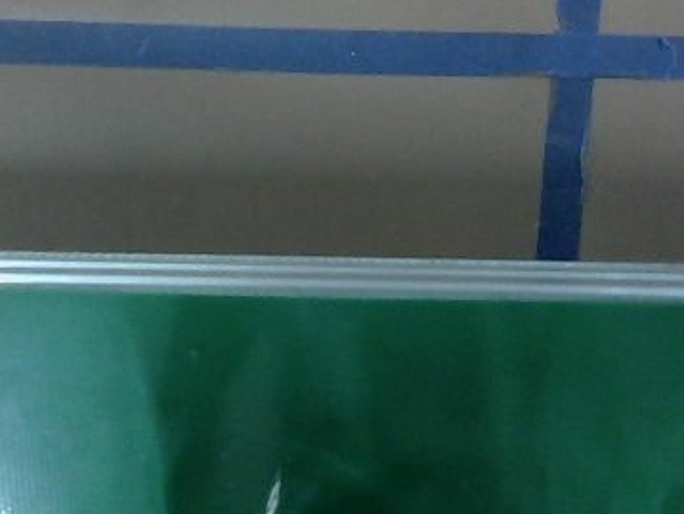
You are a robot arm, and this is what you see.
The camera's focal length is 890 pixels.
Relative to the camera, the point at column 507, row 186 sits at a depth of 21cm.
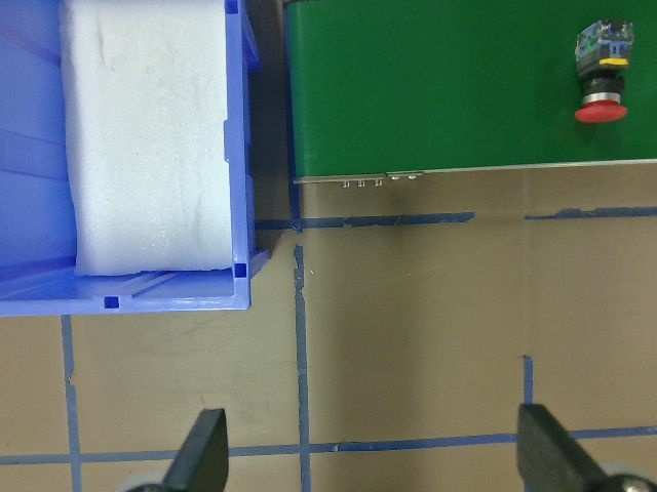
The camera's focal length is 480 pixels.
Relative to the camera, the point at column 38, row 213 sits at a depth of 41cm.
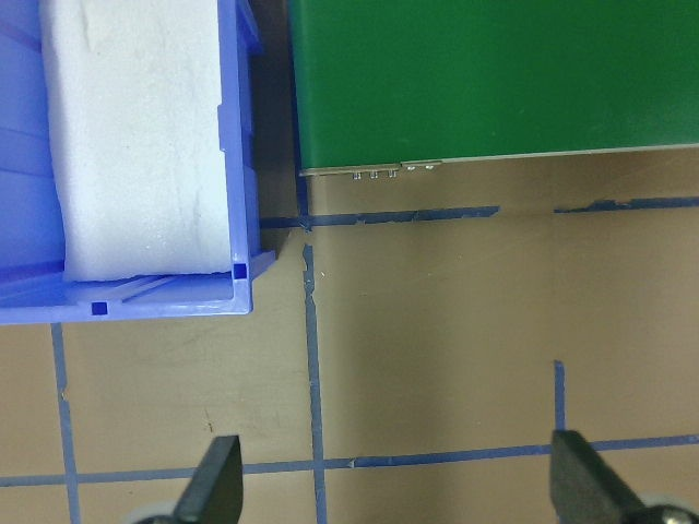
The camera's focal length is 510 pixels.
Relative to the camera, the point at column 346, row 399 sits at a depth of 49cm.
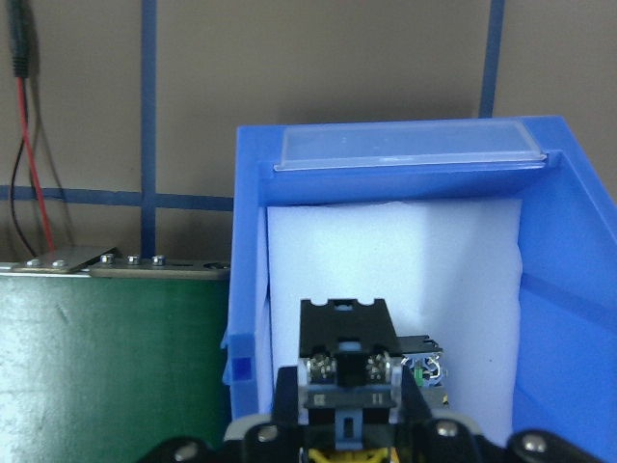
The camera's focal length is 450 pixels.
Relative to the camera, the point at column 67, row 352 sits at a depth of 26cm.
